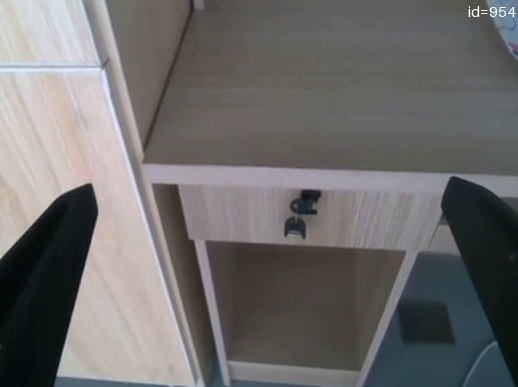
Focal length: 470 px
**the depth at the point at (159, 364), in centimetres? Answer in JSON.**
{"result_cm": 77.6}

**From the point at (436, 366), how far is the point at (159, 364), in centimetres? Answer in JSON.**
{"result_cm": 56.1}

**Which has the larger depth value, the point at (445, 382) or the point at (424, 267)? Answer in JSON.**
{"result": "point at (424, 267)"}

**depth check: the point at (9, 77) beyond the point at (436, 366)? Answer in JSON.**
{"result": false}

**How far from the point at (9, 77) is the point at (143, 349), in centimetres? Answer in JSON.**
{"result_cm": 50.2}

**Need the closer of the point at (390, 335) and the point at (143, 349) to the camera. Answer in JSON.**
{"result": "point at (143, 349)"}

